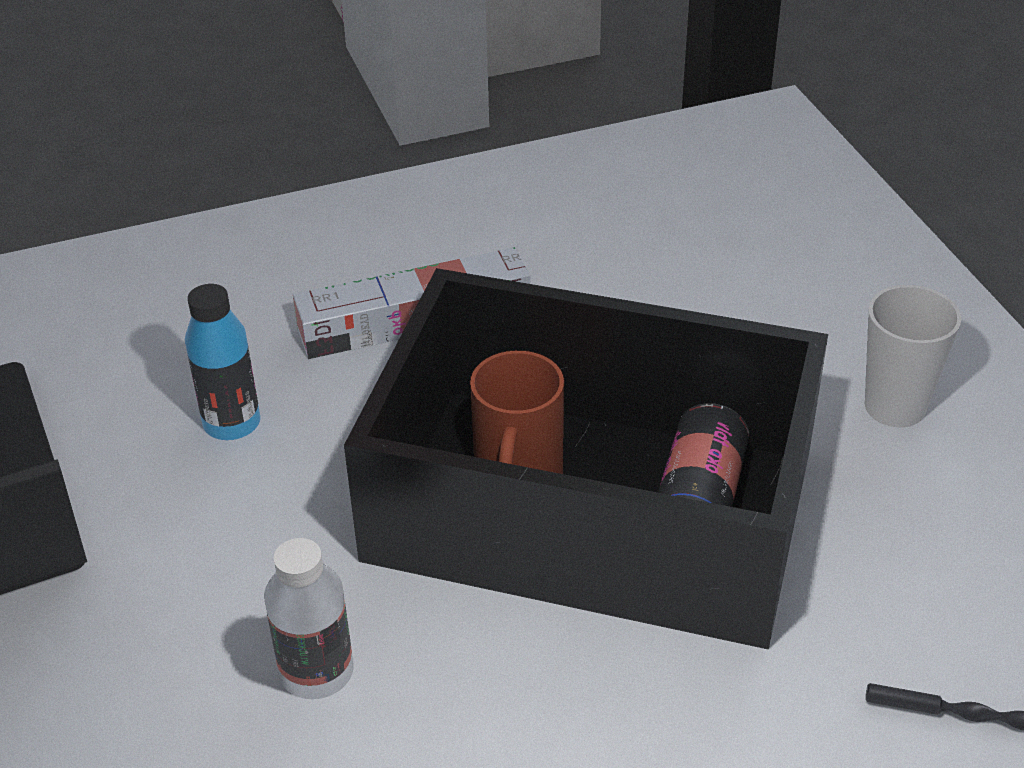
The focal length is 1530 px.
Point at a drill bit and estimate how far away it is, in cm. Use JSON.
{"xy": [939, 705], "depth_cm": 100.2}
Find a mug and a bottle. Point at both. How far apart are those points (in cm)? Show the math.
Mug: pixel (522, 428), depth ≈ 109.7 cm
Bottle: pixel (308, 622), depth ≈ 97.4 cm
Offset across the image ≈ 18.2 cm
Depth offset = 109.7 − 97.4 = 12.3 cm
Total distance = √(offset across the image² + depth offset²) = √(18.2² + 12.3²) = 22.0 cm
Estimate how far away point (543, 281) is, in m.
1.354
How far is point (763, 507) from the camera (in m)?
1.146
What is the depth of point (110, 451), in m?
1.205
